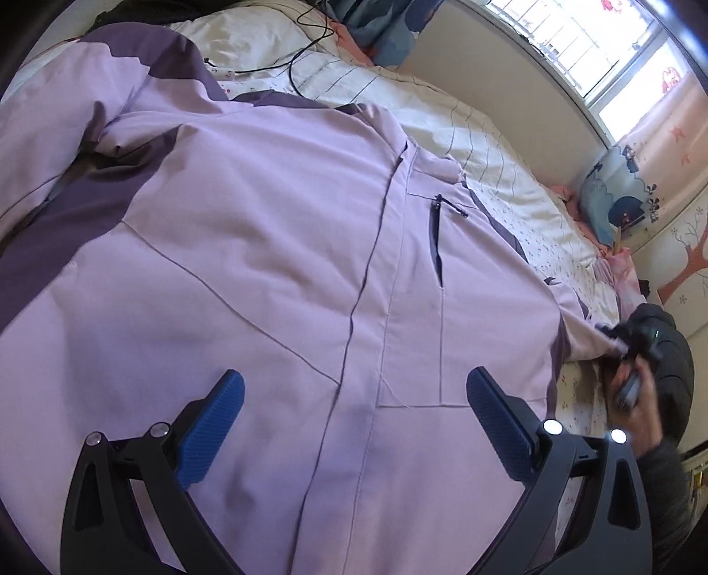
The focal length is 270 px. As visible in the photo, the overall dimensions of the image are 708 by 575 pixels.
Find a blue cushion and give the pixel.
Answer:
(619, 195)

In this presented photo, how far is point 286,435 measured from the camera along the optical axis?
0.123 meters

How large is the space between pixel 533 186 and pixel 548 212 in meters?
0.090

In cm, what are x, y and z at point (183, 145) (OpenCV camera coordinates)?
(-13.3, -11.8, 15.7)

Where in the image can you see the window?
[597, 44]

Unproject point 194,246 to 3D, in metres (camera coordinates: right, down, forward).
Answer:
(-0.097, -0.031, 0.143)

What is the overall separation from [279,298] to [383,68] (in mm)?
812

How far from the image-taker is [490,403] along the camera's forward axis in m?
0.091

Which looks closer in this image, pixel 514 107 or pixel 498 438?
pixel 498 438

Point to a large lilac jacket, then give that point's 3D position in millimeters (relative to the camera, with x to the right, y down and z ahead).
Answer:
[265,221], at (-59, -50, 168)

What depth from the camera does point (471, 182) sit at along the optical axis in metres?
0.498

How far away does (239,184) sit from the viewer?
6.57 inches

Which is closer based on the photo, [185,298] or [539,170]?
[185,298]

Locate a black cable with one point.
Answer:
(305, 49)

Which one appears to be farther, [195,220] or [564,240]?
[564,240]

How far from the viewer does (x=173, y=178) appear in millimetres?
148

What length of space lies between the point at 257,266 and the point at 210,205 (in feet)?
0.178

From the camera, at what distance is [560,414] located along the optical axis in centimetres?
28.2

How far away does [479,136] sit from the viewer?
0.577 metres

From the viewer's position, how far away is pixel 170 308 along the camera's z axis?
0.393ft

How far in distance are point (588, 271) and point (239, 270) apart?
0.948m

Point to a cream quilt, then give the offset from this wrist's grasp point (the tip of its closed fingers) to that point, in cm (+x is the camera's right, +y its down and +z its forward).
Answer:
(486, 146), offset (34.2, -42.4, 43.5)
